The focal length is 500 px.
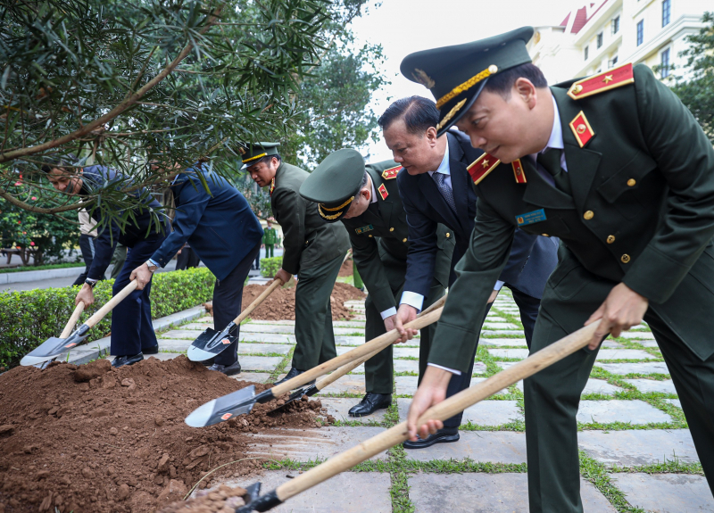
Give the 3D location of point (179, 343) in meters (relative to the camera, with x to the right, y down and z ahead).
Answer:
(-1.93, 0.95, 5.50)

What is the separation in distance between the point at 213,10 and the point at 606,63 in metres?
46.7

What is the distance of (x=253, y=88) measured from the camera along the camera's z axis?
2027 mm

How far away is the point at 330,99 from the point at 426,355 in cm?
812

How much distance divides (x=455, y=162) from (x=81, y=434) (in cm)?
253

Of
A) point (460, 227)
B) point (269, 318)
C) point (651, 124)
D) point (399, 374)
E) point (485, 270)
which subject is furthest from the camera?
point (269, 318)

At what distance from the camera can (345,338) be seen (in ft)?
19.9

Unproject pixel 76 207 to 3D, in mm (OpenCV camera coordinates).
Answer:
(-1194, -209, 2145)

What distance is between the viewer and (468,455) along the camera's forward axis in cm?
282

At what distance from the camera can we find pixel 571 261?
6.66 feet

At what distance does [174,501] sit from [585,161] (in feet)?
7.08

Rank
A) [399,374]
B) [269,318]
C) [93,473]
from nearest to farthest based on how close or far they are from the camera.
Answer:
1. [93,473]
2. [399,374]
3. [269,318]

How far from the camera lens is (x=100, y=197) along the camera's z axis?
7.02 ft

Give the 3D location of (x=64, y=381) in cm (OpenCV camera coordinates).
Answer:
(-198, 85, 341)

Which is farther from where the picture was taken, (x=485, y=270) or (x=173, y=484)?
(x=173, y=484)

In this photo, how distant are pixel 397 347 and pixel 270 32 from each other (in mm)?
4397

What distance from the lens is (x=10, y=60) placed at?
60.0 inches

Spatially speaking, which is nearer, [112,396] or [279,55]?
[279,55]

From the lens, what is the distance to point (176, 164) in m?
2.57

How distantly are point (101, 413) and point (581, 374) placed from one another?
265 cm

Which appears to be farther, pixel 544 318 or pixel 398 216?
pixel 398 216

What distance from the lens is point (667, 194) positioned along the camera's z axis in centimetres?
169

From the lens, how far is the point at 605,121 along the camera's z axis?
1.67 m
